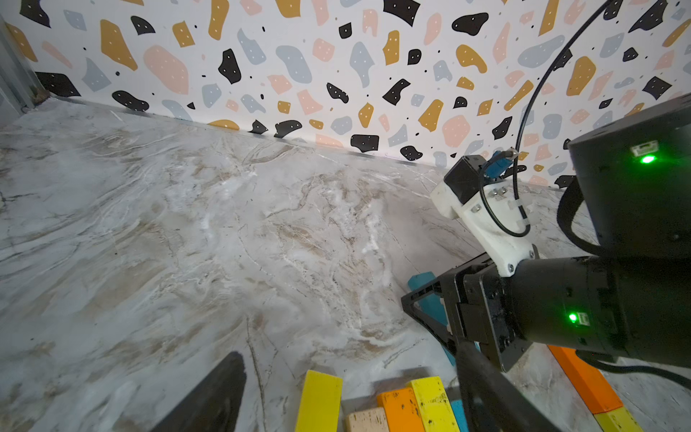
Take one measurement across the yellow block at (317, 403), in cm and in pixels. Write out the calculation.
True span ≈ 3.0 cm
Opposite edges: (300, 400), (339, 407)
Apparent span = √((339 - 300)² + (407 - 400)²) = 40 px
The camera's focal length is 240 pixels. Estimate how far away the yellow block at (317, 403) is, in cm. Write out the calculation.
Distance = focal length × true span / apparent span = 240 × 3.0 / 40 = 18.0 cm
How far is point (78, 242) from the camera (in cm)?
23.3
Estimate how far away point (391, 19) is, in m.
0.34
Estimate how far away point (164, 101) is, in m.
0.40
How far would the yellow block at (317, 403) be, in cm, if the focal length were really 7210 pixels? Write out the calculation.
Distance = focal length × true span / apparent span = 7210 × 3.0 / 40 = 540.8 cm
